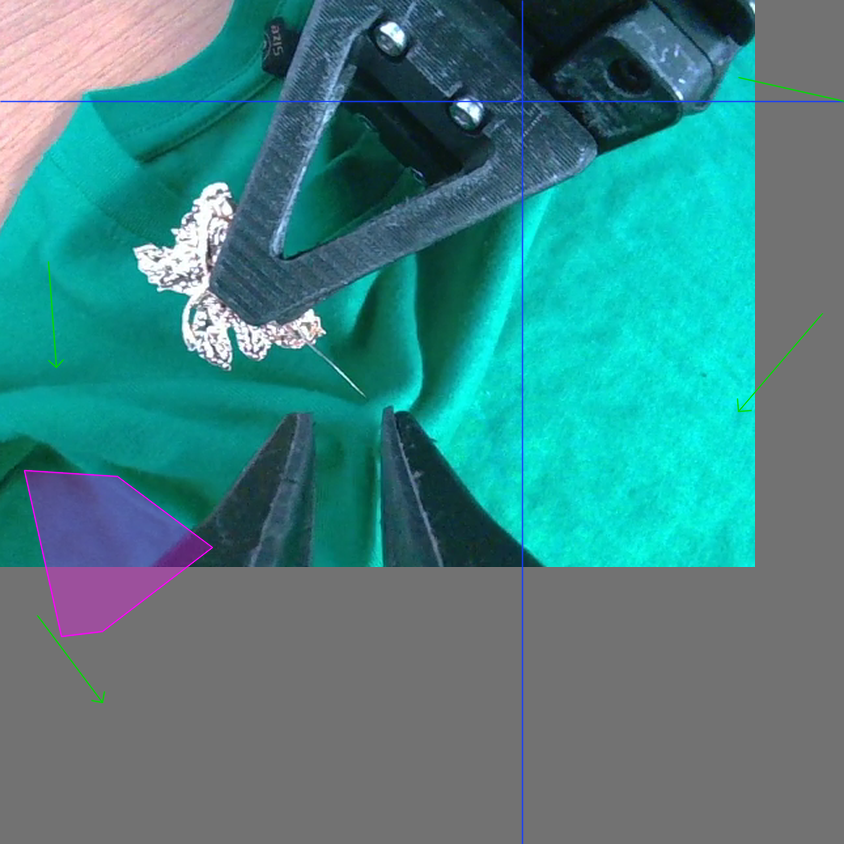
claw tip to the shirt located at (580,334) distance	4.2 inches
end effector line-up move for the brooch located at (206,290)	left by 1.2 inches, up by 0.7 inches
